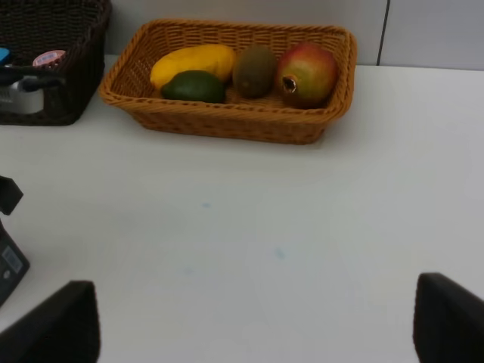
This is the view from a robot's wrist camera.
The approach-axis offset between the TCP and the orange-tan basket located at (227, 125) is 433 mm.
